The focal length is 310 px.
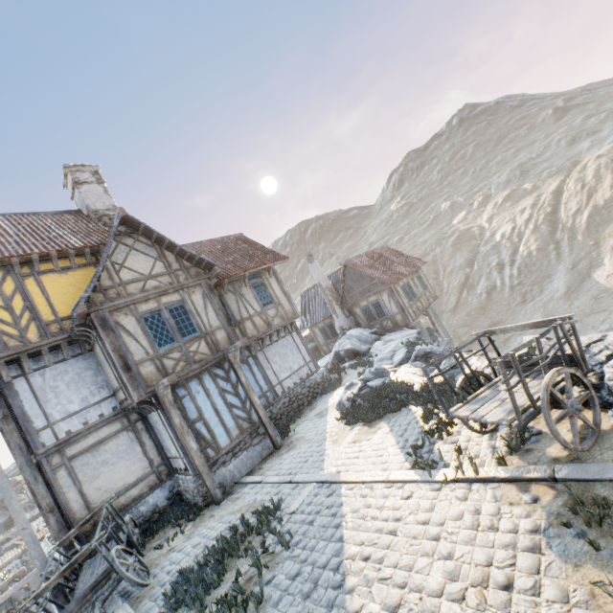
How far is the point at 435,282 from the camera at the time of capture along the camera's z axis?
166ft

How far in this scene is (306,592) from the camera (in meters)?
4.70

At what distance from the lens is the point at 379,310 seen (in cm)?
2178

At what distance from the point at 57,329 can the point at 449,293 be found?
153ft

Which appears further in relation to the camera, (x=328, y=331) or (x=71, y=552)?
(x=328, y=331)

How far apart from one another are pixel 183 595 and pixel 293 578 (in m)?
2.48

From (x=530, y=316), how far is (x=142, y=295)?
3737 cm

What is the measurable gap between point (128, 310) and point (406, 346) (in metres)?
11.1

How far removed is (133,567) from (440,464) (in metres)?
7.35

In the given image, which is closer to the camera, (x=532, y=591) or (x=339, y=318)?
(x=532, y=591)

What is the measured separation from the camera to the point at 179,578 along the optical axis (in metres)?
6.74

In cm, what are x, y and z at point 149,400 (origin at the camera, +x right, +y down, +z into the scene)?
(-505, 304, 988)

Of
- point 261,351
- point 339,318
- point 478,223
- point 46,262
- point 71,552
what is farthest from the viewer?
point 478,223

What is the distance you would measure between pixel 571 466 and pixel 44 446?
12796mm

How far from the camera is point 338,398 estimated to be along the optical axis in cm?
1211

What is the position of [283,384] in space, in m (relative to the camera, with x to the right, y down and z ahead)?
(-1.12, 3.72, 14.60)

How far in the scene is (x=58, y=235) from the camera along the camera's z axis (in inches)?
462

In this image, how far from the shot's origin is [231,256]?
15594 mm

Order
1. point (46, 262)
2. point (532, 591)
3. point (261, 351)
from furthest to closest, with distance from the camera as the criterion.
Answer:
point (261, 351), point (46, 262), point (532, 591)

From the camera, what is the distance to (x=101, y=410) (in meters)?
10.5

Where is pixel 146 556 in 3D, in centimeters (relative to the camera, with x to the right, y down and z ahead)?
(-451, 702, 862)

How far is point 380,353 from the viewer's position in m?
16.2

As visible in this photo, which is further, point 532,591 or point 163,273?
point 163,273
